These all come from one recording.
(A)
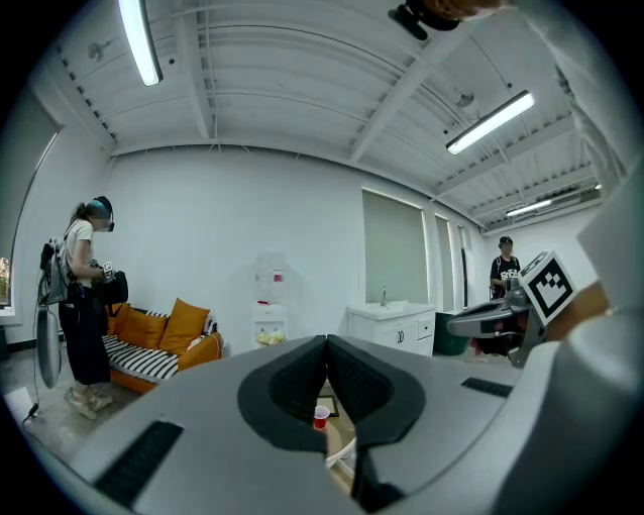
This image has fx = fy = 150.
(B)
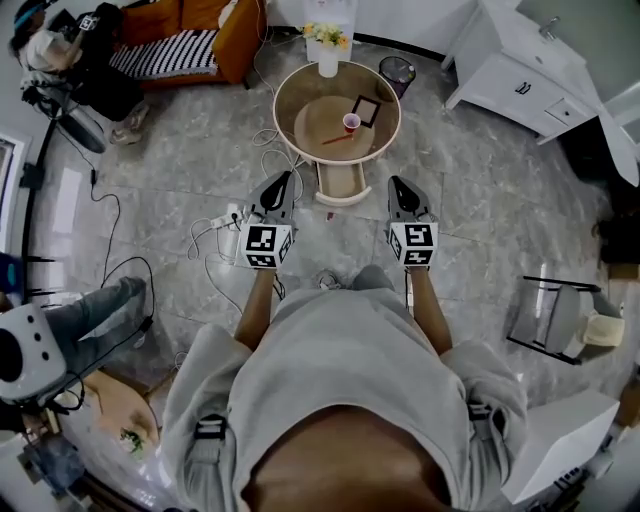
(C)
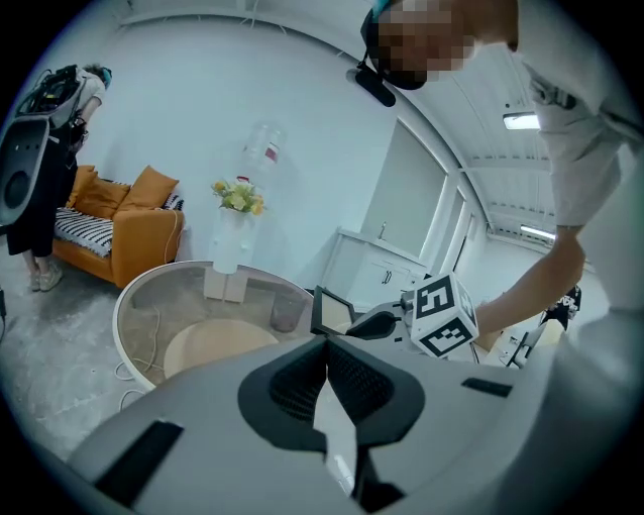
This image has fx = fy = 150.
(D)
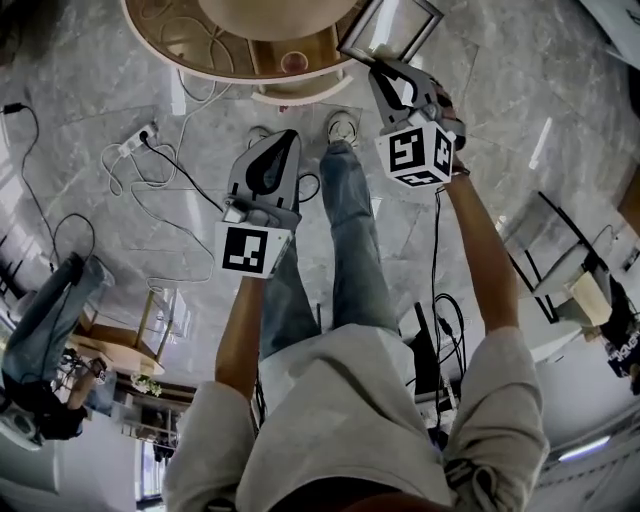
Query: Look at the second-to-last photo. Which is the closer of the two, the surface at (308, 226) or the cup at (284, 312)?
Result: cup at (284, 312)
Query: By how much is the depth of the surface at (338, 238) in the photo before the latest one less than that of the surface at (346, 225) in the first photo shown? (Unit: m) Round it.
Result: 0.4
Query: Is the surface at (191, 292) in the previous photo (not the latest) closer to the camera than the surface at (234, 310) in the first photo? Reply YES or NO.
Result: YES.
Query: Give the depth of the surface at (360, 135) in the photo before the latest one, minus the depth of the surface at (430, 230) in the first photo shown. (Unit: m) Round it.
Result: -1.3
